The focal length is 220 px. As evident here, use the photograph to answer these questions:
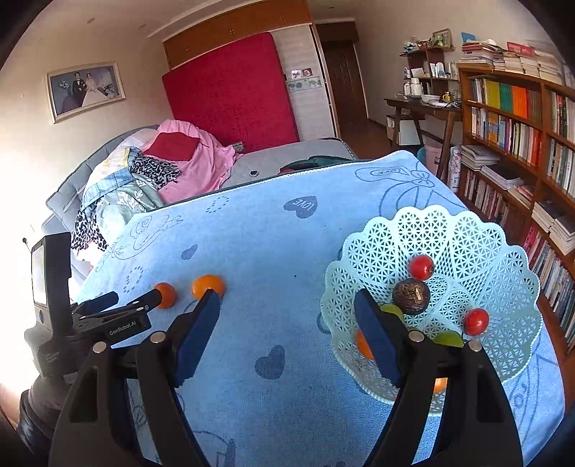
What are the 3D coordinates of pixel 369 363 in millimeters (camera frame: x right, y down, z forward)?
(63, 94, 135)

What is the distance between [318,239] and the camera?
0.311 m

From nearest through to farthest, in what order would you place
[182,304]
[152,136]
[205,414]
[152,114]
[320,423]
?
[320,423] < [205,414] < [182,304] < [152,136] < [152,114]

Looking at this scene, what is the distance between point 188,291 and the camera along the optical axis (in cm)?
29.0

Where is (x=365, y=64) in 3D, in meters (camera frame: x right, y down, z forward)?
(1.717, -3.647, 3.426)

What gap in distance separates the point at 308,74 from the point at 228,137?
152.7 centimetres

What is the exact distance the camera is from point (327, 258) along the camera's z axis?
0.279m

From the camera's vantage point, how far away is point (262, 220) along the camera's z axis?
1.275ft

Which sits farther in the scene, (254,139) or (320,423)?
(254,139)

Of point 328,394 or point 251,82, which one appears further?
point 251,82

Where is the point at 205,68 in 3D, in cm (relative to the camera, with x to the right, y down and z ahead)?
(-112.3, -239.0, 233.2)

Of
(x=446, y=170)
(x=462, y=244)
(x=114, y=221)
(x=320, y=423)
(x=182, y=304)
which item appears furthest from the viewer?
(x=446, y=170)

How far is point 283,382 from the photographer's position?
172 mm

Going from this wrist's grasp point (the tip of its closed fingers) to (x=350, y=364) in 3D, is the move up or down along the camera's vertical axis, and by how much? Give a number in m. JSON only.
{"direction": "down", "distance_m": 0.051}

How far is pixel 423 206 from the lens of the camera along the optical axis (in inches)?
12.06

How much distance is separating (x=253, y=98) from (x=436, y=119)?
7.574 ft

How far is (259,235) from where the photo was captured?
1.160ft

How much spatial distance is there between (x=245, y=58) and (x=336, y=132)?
1771 millimetres

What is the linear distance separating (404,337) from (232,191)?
0.521m

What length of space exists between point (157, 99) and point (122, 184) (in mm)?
2391

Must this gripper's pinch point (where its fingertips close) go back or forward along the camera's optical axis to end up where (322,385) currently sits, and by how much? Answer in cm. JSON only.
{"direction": "forward", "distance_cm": 3.2}

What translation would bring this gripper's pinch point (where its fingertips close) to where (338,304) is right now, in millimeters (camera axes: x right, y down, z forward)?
(45, 22, 49)

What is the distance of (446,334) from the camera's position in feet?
0.431

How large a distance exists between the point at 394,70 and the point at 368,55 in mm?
1309

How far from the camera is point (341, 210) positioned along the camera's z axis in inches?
13.69

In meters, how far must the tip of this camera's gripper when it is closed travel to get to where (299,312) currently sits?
0.112

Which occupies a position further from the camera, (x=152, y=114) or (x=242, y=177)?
(x=152, y=114)
